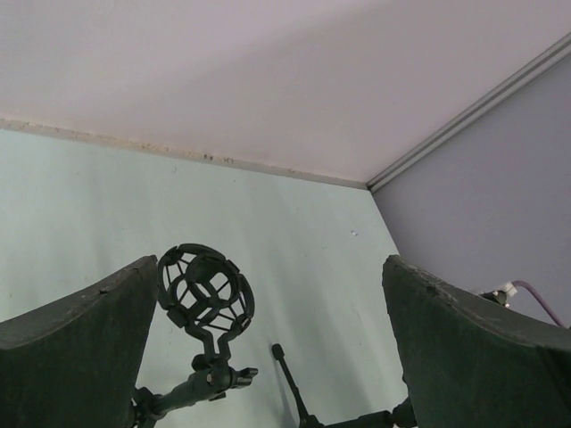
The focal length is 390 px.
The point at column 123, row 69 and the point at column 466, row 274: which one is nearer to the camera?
point at column 123, row 69
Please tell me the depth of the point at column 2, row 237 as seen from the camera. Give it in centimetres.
41
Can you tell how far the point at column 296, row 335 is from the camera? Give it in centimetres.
61
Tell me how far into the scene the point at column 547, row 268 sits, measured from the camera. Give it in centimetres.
78
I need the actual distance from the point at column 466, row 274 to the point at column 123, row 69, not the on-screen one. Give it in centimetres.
81
